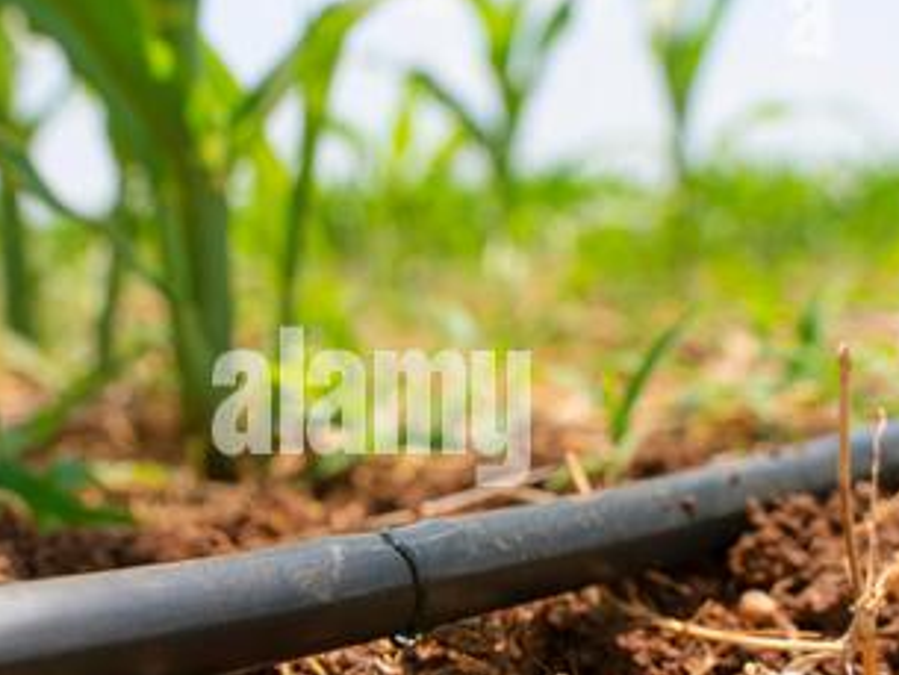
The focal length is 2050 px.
1. Nearer to camera: the dry grass stem at (847, 470), or the point at (16, 646)?
The point at (16, 646) is closer to the camera.
2. Of the point at (484, 641) and the green corn leaf at (644, 378), which sits deeper in the scene?
Probably the green corn leaf at (644, 378).
3. Let me know whether the point at (169, 148) is farther from the camera than 1000 millimeters. Reply YES or NO.
NO
4. What's the z-distance of the point at (234, 437) from the camera?
562 millimeters, roughly.
5. The green corn leaf at (644, 378) and the dry grass stem at (847, 470): distance?
Best guess: 97 millimeters.
